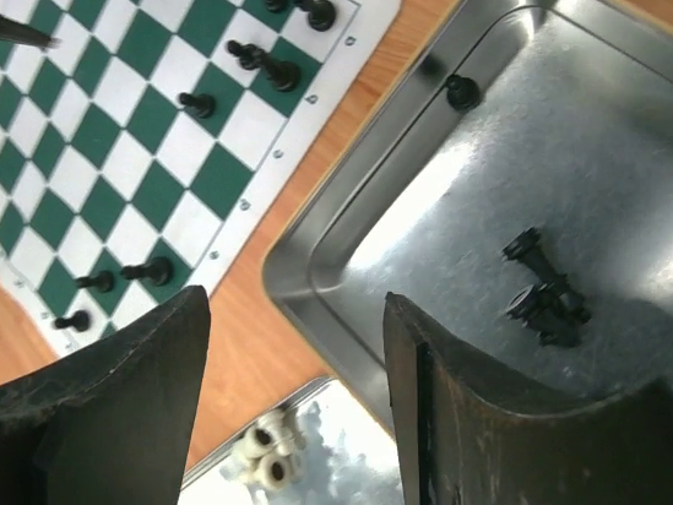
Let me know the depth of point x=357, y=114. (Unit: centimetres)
28.9cm.
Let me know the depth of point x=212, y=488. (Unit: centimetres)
32.1cm.
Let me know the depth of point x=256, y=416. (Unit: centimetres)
31.3cm.
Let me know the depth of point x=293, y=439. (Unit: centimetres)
29.5cm.
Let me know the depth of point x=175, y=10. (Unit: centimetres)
34.0cm.
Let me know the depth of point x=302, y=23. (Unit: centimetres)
30.1cm.
